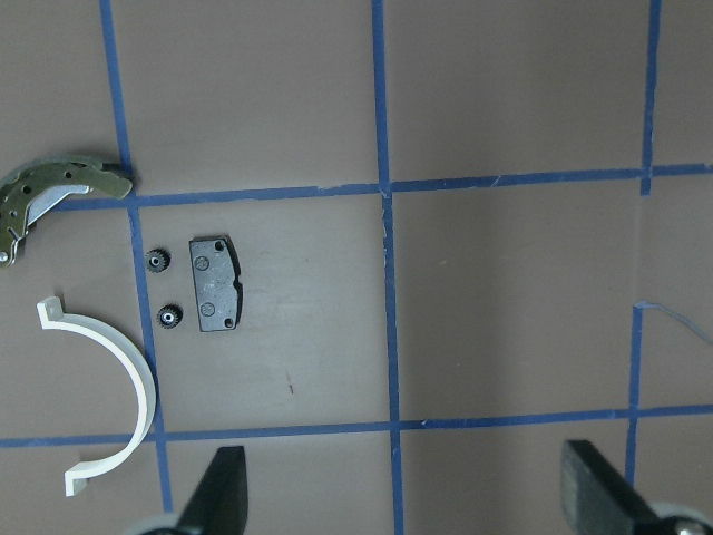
Work out how far the spot at pixel (417, 363) is from the camera's viewpoint. Answer in cm. Approx. 51.4cm
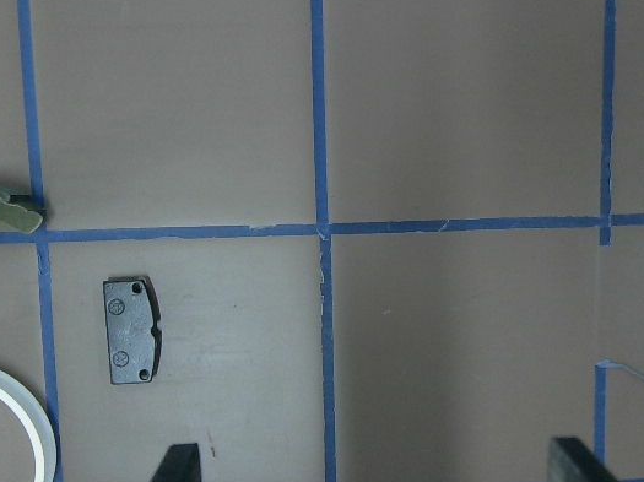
Work out how far the spot at pixel (416, 19) is from the camera's viewpoint. Answer in cm. Approx. 47.3cm
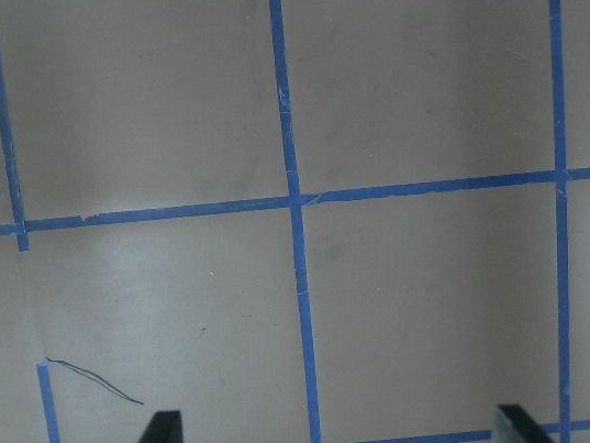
Work out how far the spot at pixel (387, 48) is from the camera's viewpoint. Answer in cm. Approx. 44.3cm
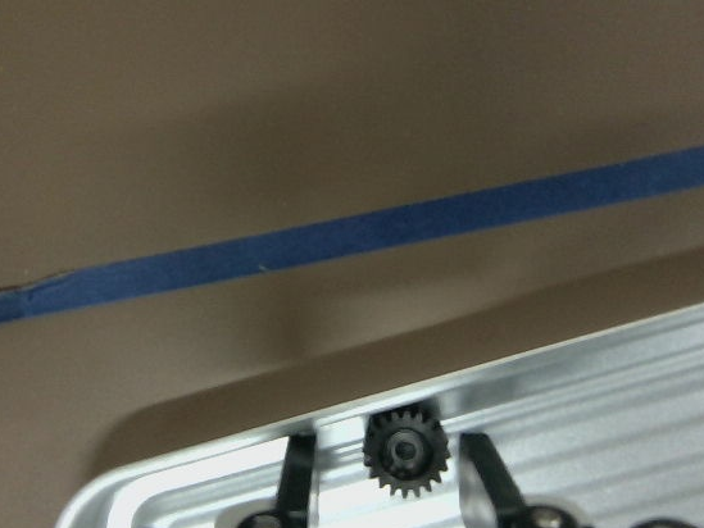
Work out how far the spot at pixel (673, 354) is from the camera's viewpoint. Answer in cm. Approx. 15.7cm
